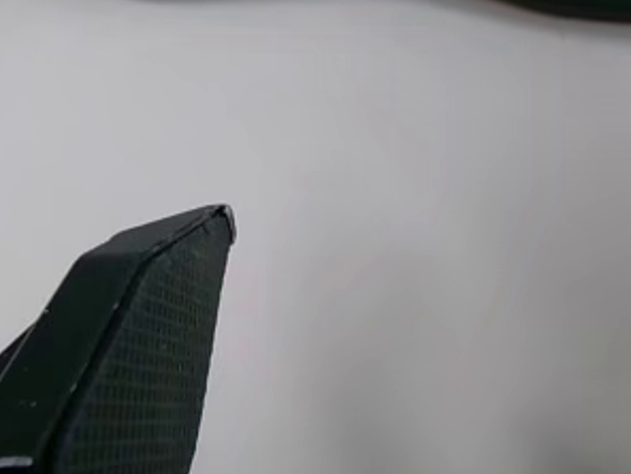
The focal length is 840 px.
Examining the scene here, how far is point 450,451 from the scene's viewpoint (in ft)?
0.516

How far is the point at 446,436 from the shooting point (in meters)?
0.159

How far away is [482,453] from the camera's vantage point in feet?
0.512

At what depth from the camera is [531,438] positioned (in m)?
0.155

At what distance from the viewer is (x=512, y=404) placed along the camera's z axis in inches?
6.24

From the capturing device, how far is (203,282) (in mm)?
98

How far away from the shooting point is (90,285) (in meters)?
0.077

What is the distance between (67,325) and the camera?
2.86 inches

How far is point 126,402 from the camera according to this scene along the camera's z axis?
0.074 m
